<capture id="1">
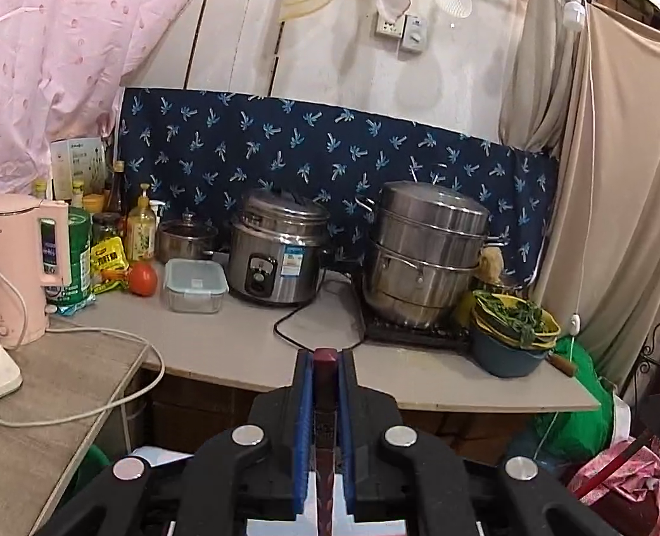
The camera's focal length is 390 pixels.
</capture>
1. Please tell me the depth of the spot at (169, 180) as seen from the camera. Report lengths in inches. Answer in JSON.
{"answer_in": 44.8}
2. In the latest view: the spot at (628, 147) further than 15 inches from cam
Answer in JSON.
{"answer": true}
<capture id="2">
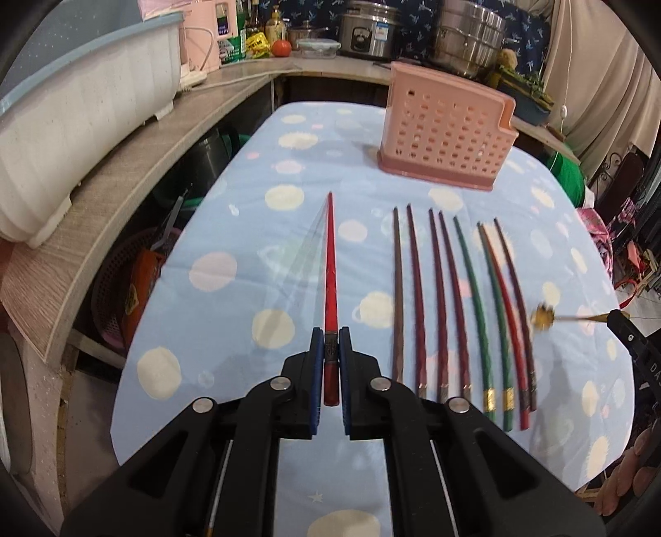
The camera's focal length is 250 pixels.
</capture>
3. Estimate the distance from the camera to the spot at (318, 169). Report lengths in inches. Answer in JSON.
{"answer_in": 12.3}
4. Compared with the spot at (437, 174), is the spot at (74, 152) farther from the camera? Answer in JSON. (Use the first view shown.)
{"answer": false}
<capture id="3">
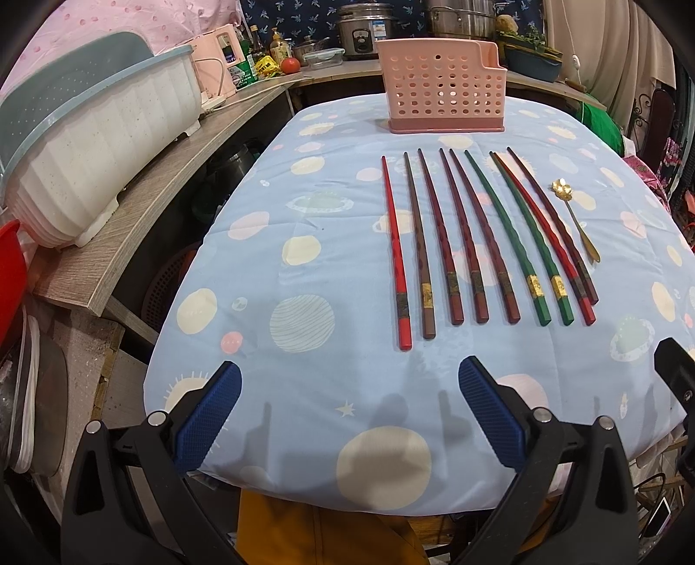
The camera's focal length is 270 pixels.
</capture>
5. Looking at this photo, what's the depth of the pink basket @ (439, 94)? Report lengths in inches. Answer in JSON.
{"answer_in": 11.2}
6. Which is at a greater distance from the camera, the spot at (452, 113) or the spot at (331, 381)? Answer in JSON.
{"answer": "spot at (452, 113)"}
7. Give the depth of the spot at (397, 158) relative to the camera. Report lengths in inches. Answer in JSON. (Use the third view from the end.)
{"answer_in": 44.3}
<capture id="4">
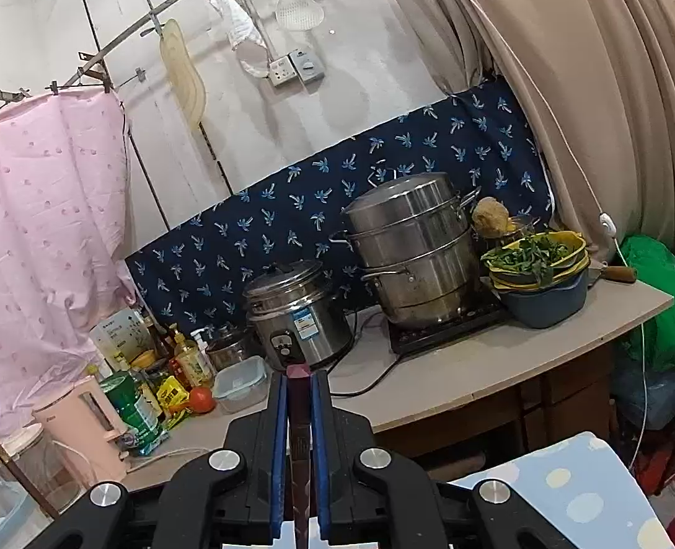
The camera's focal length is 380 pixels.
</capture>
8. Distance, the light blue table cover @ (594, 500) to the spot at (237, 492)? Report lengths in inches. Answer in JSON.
{"answer_in": 19.1}
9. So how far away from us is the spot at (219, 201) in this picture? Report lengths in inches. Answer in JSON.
{"answer_in": 50.6}
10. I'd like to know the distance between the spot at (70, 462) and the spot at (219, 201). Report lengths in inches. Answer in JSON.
{"answer_in": 38.0}
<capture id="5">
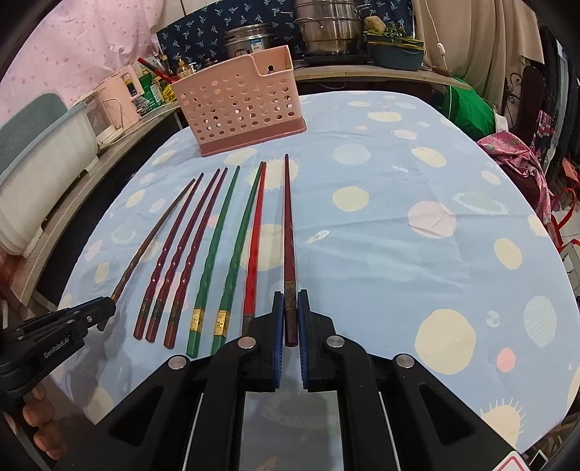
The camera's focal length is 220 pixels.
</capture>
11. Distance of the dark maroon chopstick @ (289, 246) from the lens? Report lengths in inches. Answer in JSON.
{"answer_in": 6.8}
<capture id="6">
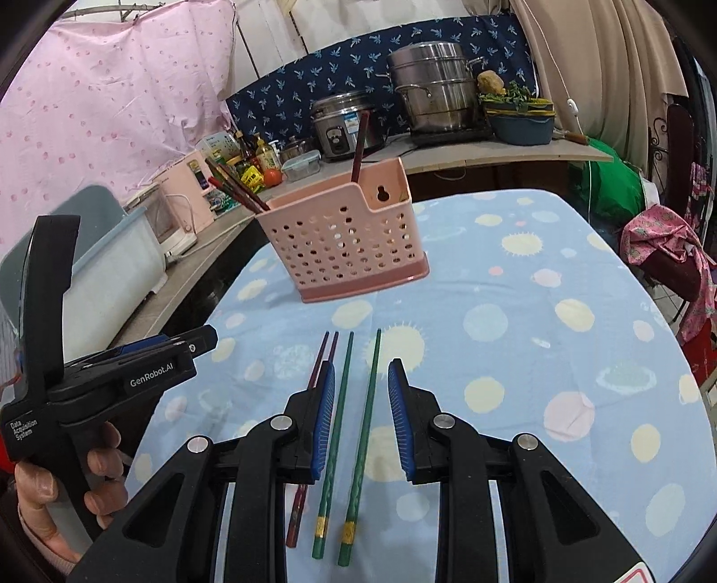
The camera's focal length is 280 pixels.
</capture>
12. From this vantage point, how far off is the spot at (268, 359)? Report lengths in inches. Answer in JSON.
{"answer_in": 12.9}
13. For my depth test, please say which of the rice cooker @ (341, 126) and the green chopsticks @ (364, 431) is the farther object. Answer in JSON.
{"answer": "rice cooker"}
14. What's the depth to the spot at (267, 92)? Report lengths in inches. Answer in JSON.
{"answer_in": 38.7}
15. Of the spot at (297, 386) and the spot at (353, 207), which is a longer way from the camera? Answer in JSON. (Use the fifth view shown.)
{"answer": "spot at (353, 207)"}
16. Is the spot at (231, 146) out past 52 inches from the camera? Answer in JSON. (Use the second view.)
{"answer": false}
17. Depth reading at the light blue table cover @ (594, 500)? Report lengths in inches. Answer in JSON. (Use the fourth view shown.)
{"answer_in": 13.0}
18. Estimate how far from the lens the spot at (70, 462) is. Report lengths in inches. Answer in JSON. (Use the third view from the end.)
{"answer_in": 23.3}
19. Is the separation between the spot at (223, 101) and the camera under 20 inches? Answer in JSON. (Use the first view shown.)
{"answer": false}
